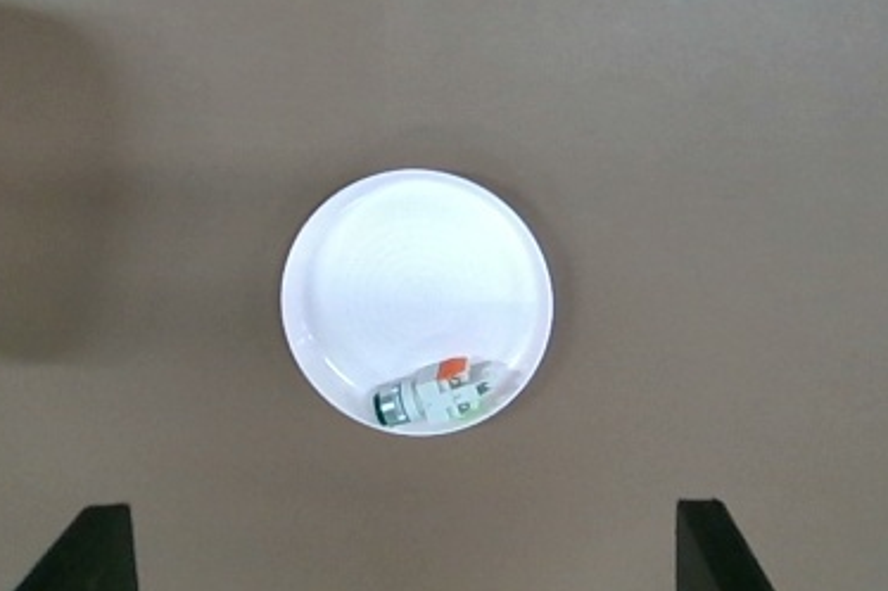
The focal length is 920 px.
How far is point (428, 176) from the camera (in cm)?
61.2
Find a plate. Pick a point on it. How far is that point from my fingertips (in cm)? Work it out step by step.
Where the fingertips would meet: at (406, 516), depth ~ 16.4 cm
Plate: at (416, 271), depth ~ 62.8 cm
Forward = object depth - fingertip depth = 62.8 - 16.4 = 46.4 cm
Right of the fingertips ~ -2.3 cm
Down from the fingertips ~ 0.1 cm
Distance = sqrt(forward**2 + right**2 + down**2) = sqrt(46.4**2 + (-2.3)**2 + 0.1**2) = 46.5 cm
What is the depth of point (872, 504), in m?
0.632
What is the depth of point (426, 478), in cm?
65.6
